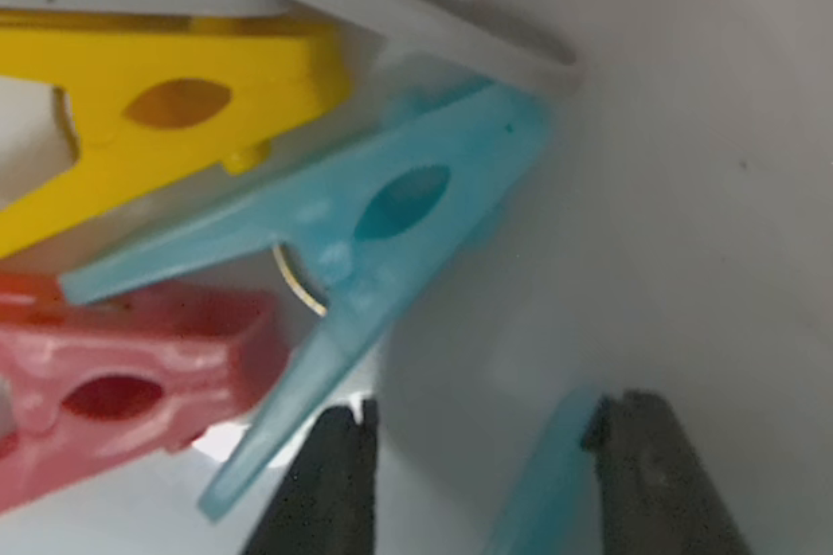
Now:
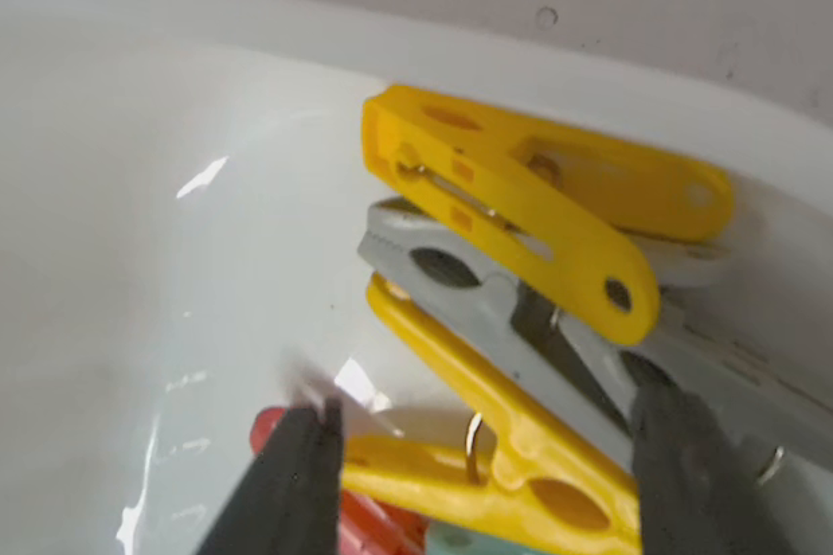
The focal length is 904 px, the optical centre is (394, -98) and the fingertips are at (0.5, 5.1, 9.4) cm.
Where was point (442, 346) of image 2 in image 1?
out of view
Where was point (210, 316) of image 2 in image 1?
out of view
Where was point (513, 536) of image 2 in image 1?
[136, 188]
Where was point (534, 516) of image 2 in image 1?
[146, 146]
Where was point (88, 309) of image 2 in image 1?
out of view
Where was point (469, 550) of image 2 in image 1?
[103, 247]
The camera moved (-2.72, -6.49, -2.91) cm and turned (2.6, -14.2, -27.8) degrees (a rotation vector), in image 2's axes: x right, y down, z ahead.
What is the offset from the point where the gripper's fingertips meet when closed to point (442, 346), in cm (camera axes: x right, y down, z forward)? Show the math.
Match in image 1: out of view, so can't triangulate
Depth ~ 13.5 cm
Right of the camera ~ 0.7 cm
Down from the camera ~ 6.2 cm
From the fingertips = (right, down, depth) - fingertips = (0.7, 6.2, 13.5) - (0.5, 5.1, 9.4) = (0.2, 1.1, 4.1) cm
Between the fingers? no
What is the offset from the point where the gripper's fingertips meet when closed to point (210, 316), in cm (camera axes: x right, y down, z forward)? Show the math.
Match in image 1: out of view, so can't triangulate
Depth ~ 16.2 cm
Right of the camera ~ -3.3 cm
Down from the camera ~ 6.9 cm
From the fingertips = (right, down, depth) - fingertips = (-3.3, 6.9, 16.2) - (0.5, 5.1, 9.4) = (-3.8, 1.8, 6.8) cm
Between the fingers? no
